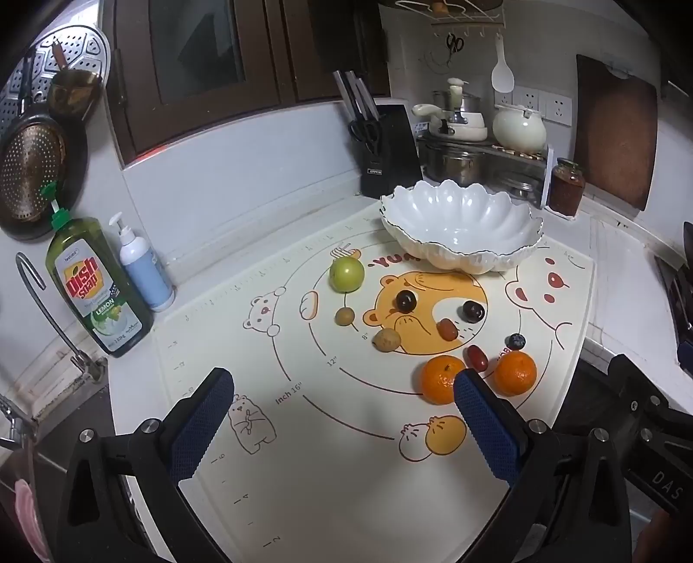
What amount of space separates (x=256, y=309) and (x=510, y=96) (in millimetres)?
899

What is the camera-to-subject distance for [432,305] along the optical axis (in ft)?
1.098

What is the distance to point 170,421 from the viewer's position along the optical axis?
6.5 centimetres

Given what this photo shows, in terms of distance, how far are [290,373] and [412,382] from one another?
0.433 feet

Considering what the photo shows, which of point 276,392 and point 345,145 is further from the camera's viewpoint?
point 345,145

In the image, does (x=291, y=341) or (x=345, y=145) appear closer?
(x=291, y=341)

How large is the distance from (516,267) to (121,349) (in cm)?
66.7

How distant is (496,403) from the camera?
0.253 feet

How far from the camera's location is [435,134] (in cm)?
62.8

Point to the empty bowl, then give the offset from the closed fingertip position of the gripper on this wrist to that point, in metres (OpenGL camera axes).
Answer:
(461,225), offset (0.232, 0.169, -0.342)

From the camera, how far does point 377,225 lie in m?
0.520

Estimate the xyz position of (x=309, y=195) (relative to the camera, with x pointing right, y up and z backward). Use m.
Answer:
(-0.079, 0.227, -0.583)

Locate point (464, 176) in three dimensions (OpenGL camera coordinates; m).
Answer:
(0.339, 0.332, -0.640)

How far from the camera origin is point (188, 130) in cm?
39.1

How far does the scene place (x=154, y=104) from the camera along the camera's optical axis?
31.3cm

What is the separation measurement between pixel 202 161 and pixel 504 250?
56.7cm

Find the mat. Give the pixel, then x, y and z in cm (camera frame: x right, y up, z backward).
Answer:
(347, 498), at (0.3, -17.2, -17.6)

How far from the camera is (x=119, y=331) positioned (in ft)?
1.008
